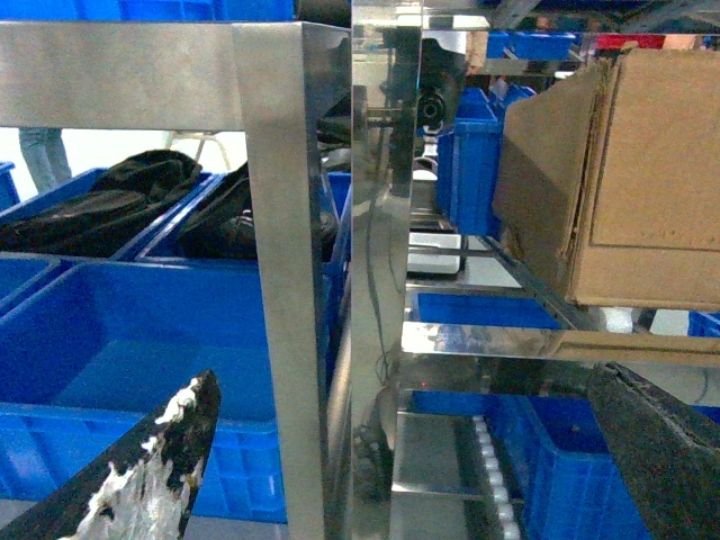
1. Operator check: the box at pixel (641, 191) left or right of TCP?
Right.
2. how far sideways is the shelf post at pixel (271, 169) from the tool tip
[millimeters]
Left 68 mm.
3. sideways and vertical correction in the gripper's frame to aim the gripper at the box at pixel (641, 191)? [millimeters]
Right 199 mm, down 48 mm.
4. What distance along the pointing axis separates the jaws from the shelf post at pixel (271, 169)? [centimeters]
~19.4 cm.
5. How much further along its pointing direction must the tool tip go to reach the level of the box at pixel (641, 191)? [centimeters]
~25.5 cm.
